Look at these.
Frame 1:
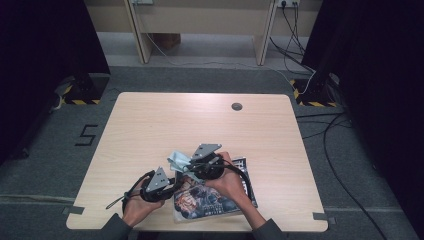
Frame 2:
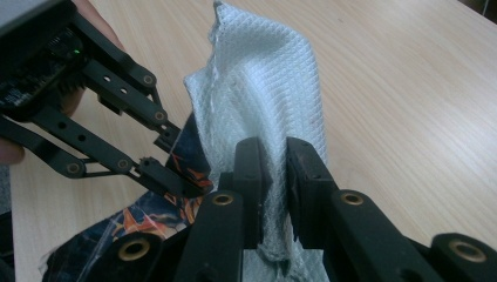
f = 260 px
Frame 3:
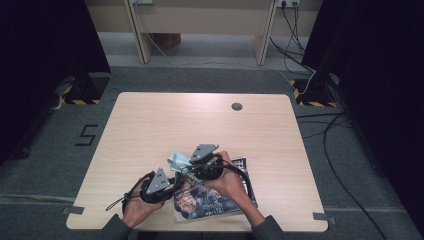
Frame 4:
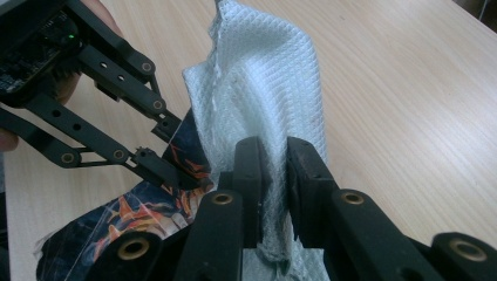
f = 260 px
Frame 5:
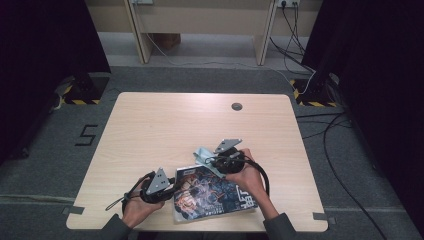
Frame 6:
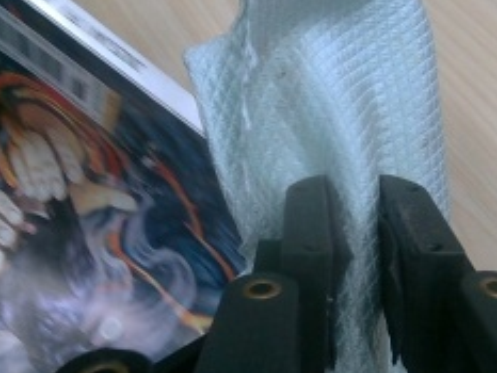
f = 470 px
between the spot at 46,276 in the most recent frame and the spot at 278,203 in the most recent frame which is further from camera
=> The farther one is the spot at 46,276 in the most recent frame.
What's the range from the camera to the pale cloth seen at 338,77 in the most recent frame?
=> Its depth is about 3.9 in.
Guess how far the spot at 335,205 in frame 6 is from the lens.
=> Its depth is about 3.7 in.
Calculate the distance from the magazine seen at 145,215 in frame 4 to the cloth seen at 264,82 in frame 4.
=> Somewhere around 5.2 in.
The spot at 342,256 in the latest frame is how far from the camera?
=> Its depth is about 3.5 in.
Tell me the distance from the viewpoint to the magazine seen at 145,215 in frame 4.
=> The magazine seen at 145,215 in frame 4 sits about 6.9 in away.
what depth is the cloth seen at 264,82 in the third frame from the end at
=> I'd say 4.0 in.
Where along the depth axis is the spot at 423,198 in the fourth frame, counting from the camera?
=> It's about 8.7 in away.
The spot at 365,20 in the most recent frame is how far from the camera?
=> About 4.1 in.
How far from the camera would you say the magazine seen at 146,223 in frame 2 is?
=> Approximately 6.9 in.
